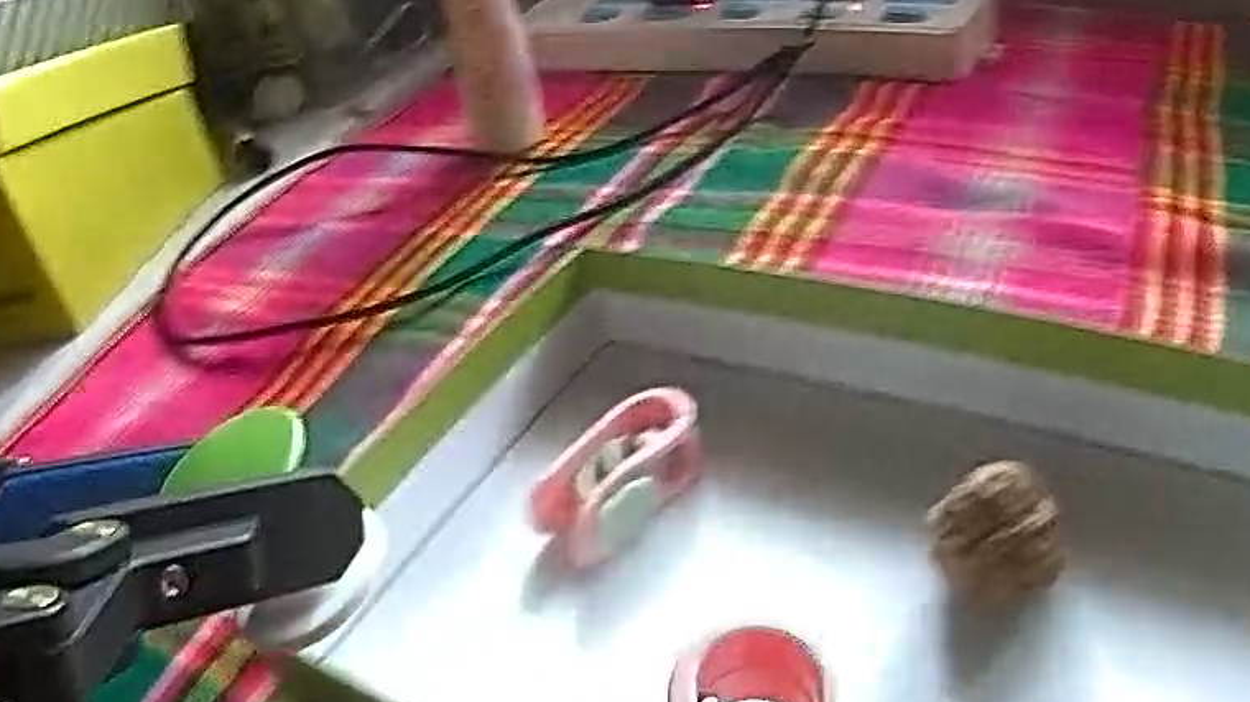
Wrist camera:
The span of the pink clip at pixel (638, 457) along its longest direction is 1.8 inches.
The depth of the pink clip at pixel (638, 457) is 9.4 inches.
